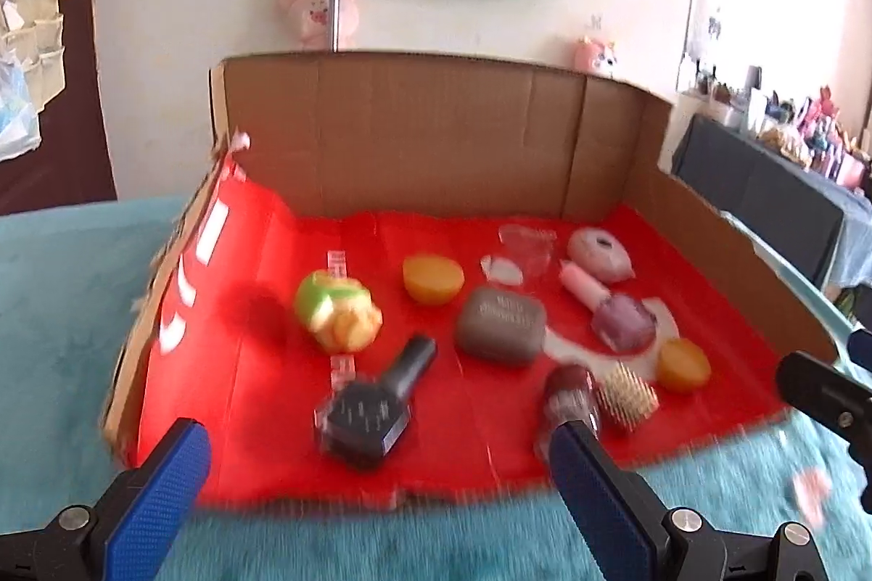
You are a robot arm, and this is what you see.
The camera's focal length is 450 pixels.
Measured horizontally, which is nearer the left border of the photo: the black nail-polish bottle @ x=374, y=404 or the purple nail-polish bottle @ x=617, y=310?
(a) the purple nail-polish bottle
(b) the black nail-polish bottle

(b) the black nail-polish bottle

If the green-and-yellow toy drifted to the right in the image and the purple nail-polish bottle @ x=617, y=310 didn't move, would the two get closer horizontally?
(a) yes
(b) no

(a) yes

